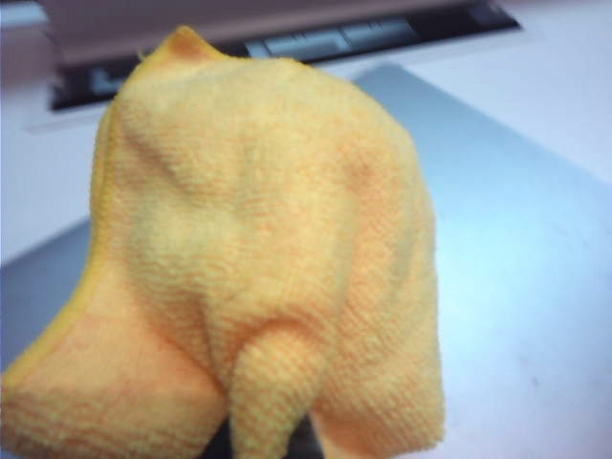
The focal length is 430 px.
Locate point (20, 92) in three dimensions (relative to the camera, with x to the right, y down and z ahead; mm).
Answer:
(-210, -99, 311)

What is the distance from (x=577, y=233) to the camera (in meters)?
0.208

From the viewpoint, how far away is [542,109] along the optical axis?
295 millimetres

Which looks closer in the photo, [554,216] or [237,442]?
[237,442]

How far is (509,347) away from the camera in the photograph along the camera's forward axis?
0.173m

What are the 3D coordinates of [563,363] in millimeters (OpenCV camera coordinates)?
(97, 52, 170)

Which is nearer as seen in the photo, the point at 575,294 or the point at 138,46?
the point at 575,294

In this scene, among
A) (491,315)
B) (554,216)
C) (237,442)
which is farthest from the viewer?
(554,216)

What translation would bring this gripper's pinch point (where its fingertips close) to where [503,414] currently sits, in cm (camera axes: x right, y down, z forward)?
(7.8, 2.9, 6.3)

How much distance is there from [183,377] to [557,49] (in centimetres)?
37.0

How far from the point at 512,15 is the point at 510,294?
29.4cm

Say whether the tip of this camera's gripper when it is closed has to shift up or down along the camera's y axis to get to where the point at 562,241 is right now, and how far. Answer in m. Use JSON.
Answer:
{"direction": "up", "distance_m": 0.033}

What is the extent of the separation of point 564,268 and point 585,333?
3.1cm

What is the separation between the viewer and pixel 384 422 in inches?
4.22

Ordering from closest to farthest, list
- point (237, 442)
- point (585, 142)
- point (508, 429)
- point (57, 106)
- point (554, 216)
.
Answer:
point (237, 442)
point (508, 429)
point (554, 216)
point (585, 142)
point (57, 106)

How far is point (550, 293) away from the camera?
188mm

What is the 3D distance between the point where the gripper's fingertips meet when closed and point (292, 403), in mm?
5

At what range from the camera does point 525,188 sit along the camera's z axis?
0.738 feet

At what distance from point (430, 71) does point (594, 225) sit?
0.556 feet

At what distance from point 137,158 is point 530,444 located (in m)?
0.163

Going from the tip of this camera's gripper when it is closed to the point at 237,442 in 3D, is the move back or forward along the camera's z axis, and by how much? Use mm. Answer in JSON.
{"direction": "back", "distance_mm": 18}

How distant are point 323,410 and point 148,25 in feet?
1.179

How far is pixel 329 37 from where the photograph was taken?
0.358 metres

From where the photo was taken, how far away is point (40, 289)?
0.616ft

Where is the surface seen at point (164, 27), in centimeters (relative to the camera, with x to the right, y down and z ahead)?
(-12.4, -17.0, 36.4)

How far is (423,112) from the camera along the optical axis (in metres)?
0.262

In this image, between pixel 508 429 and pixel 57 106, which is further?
pixel 57 106
